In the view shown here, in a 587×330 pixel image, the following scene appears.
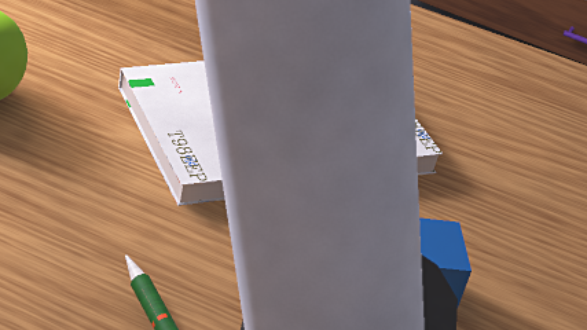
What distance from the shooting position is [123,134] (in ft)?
3.103

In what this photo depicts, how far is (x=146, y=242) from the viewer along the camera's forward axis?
2.816ft

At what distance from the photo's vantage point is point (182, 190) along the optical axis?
2.915 ft

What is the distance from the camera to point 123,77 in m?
0.983

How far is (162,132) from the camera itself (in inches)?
36.40

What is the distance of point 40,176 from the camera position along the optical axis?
89.0cm

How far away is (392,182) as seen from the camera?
17.40 inches

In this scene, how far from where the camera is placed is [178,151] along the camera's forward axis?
2.987ft
